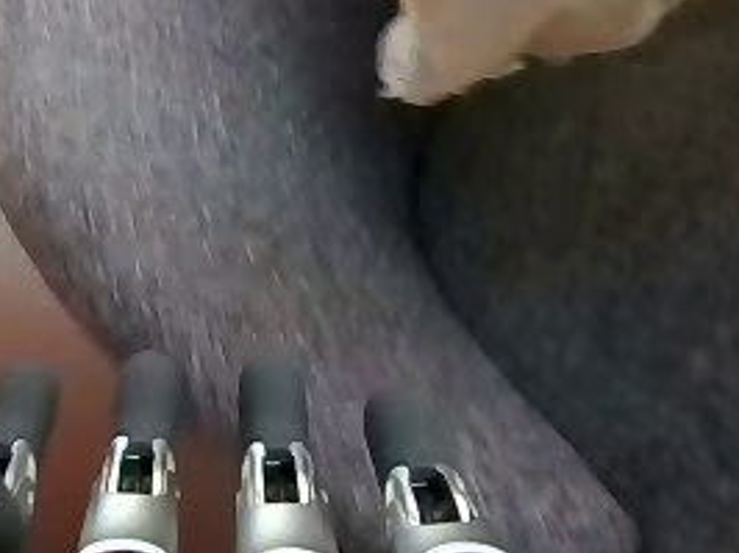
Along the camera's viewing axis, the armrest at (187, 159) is 43 centimeters out.
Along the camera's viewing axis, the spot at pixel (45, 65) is 44 centimeters out.
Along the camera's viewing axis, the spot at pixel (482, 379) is 44 centimeters out.
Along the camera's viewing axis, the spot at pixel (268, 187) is 45 centimeters out.
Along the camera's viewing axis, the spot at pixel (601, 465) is 41 centimeters out.
